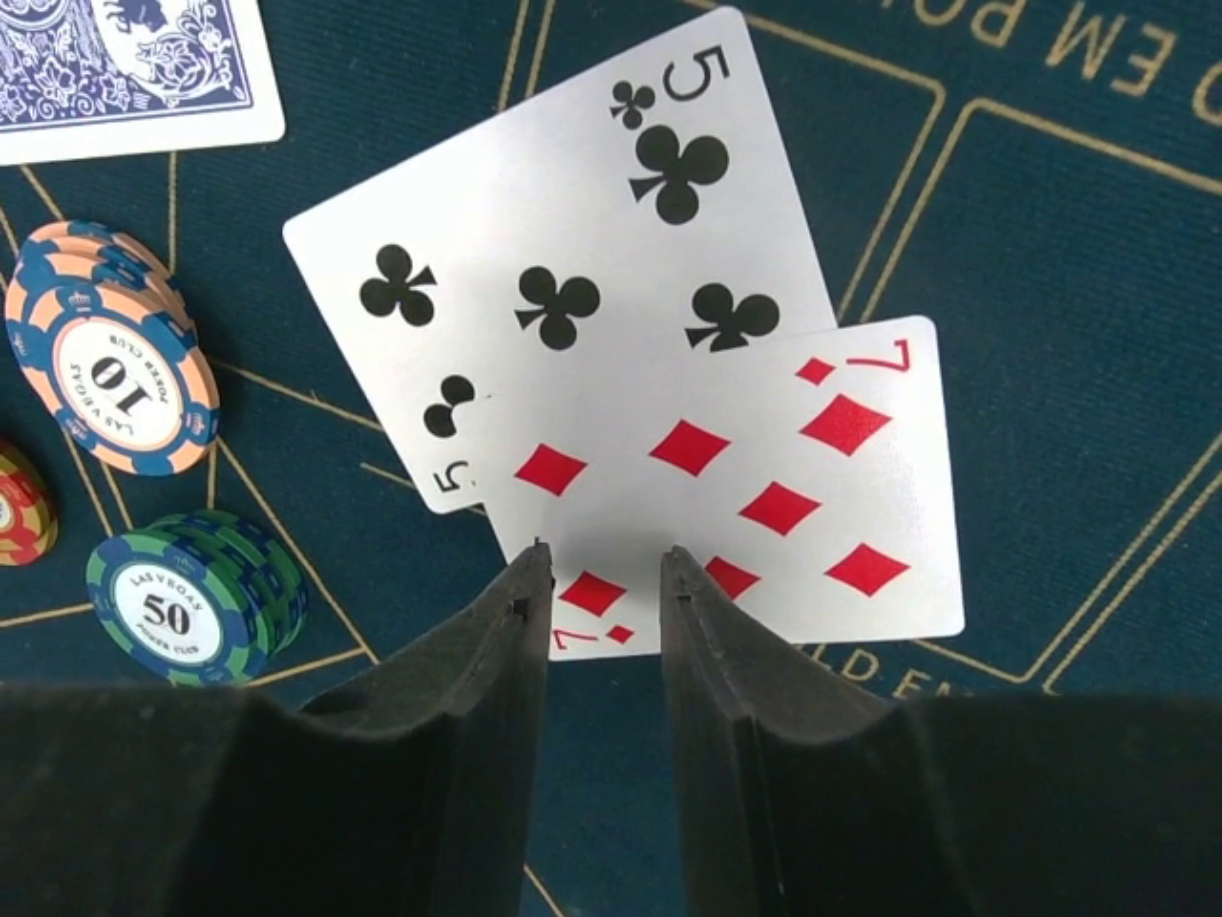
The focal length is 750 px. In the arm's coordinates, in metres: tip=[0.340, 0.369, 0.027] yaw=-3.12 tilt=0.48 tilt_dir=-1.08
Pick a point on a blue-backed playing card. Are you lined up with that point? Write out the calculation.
Blue-backed playing card: pixel (104, 77)
Going straight down, the gripper lands at: (609, 554)
Offset right in the image ≈ -0.092 m
Offset up in the image ≈ 0.087 m
Image right, in the arm's axes = (cos(yaw), sin(yaw)) = (cos(-3.12), sin(-3.12)) = (-1.000, -0.022)
Image up, in the arm's axes = (-sin(yaw), cos(yaw)) = (0.022, -1.000)
Move = offset right * image right + offset up * image up = -0.092 * (-1.000, -0.022) + 0.087 * (0.022, -1.000) = (0.094, -0.085) m
New position = tip + move = (0.340, 0.369) + (0.094, -0.085) = (0.434, 0.284) m
Distance to move = sqrt(0.094^2 + (-0.085)^2) = 0.127 m
Lined up (within 0.02 m)? 0.127 >= 0.02, so no
